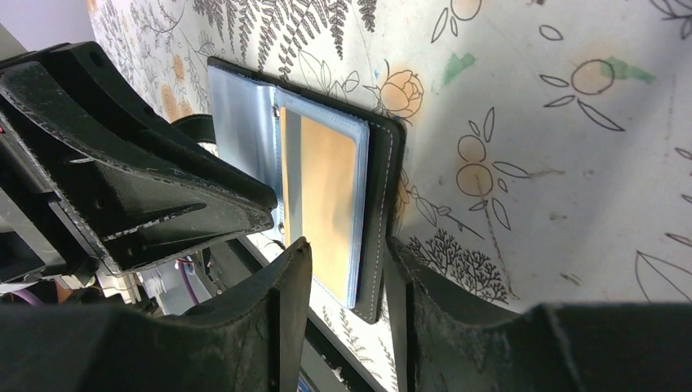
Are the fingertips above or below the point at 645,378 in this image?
The fingertips appear above the point at 645,378 in the image.
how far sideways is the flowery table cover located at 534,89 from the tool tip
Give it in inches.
Close to 1.9in to the right.
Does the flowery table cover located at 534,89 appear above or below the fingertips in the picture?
The flowery table cover located at 534,89 appears above the fingertips in the picture.
